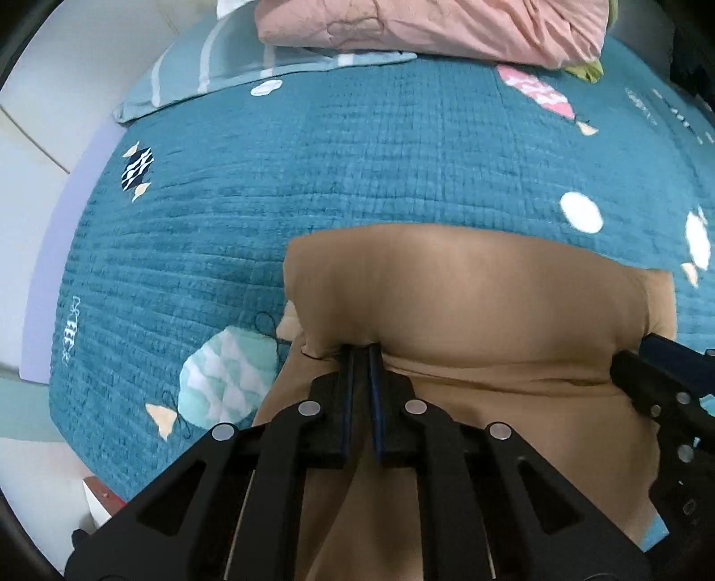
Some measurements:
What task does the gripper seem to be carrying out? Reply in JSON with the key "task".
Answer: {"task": "handling a piece of tan fabric, possibly to fold or move it"}
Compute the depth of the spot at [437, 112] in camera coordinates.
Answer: It's 20.3 cm away.
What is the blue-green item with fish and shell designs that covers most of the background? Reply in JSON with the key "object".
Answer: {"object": "quilt"}
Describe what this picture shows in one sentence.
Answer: A black robotic gripper holds a piece of tan fabric above a teal quilted surface decorated with fish and shell shapes, with more folded fabric at the top.
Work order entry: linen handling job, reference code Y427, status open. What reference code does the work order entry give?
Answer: Y427
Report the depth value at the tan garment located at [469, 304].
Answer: Close to 9.6 cm.
